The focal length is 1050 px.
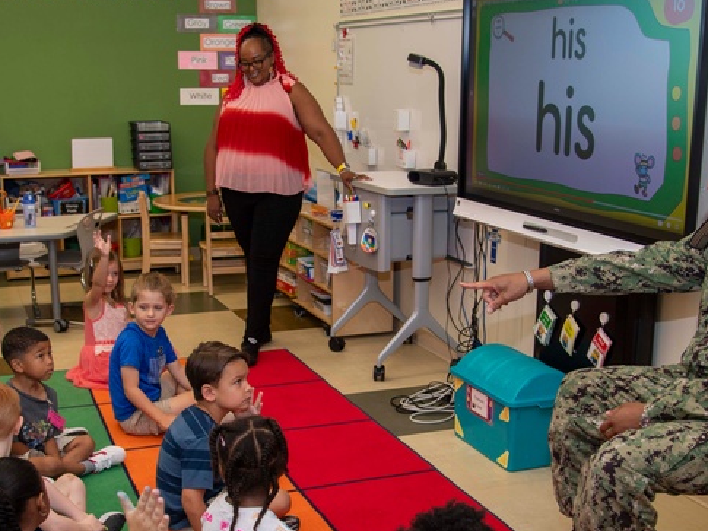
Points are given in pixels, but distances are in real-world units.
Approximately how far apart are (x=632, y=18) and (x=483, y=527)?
7.79 feet

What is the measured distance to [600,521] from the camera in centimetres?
284

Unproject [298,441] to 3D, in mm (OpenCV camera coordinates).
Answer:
(-249, 788, 4651)

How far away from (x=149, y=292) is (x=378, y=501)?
4.24 ft

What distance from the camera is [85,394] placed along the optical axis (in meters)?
5.28

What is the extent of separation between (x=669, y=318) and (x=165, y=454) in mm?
2062

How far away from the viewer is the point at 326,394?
5.31 metres

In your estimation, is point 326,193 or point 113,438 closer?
point 113,438

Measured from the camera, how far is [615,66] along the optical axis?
4.04 m

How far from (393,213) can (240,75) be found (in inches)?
48.2

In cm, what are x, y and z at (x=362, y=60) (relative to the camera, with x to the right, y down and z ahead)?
(5, -131, 681)

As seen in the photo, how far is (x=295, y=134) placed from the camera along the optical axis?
594 centimetres

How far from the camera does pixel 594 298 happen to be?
4409 millimetres

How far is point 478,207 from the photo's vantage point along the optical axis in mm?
5141

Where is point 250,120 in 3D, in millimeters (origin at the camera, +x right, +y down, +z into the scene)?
(-576, -800, 5857)

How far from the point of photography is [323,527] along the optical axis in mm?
3774

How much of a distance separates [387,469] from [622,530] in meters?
1.63

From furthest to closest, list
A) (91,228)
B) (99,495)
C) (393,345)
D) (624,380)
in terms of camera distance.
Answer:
1. (91,228)
2. (393,345)
3. (99,495)
4. (624,380)

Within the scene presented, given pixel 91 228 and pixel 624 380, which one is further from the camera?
pixel 91 228

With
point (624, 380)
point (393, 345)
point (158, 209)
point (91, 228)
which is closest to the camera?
point (624, 380)

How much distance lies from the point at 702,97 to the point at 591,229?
2.59 feet

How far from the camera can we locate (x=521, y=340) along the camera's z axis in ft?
17.5
